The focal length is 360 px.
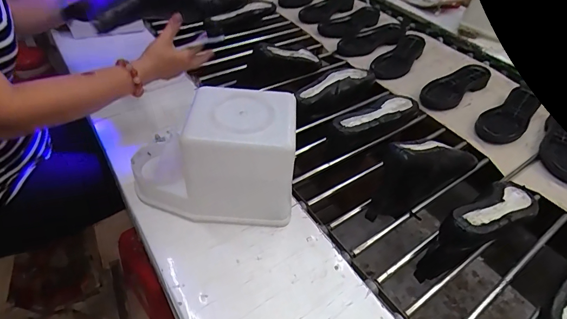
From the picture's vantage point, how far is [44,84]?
0.51m

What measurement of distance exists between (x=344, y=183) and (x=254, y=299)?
11.86 inches

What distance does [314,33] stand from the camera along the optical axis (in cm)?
116.0

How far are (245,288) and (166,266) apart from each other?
0.12m

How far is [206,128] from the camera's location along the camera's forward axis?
46.8cm

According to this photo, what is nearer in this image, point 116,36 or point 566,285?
point 566,285

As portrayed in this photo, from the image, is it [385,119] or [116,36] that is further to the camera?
[116,36]

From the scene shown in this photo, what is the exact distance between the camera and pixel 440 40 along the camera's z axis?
4.001 ft

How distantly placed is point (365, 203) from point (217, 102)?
324 millimetres

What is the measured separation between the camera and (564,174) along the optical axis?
2.449ft

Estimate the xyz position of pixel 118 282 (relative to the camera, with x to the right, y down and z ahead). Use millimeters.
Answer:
(-576, 430, 1252)

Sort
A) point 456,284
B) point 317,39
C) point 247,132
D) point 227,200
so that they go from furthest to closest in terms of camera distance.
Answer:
point 317,39 > point 456,284 > point 227,200 > point 247,132

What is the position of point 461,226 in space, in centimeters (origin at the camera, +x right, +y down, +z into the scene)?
(26.9, 10.1, 54.3)

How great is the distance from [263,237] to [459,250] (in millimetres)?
314

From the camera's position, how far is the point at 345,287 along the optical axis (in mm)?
494

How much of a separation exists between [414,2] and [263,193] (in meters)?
1.21

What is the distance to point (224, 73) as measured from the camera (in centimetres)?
96.3

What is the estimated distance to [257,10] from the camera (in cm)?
116.9

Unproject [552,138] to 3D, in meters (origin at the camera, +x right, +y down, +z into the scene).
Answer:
(0.625, -0.049, 0.836)

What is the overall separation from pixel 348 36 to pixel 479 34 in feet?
1.47

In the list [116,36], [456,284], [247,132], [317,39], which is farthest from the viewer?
[317,39]

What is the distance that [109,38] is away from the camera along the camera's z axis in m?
1.01

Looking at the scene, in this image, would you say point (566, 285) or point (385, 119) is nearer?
point (566, 285)
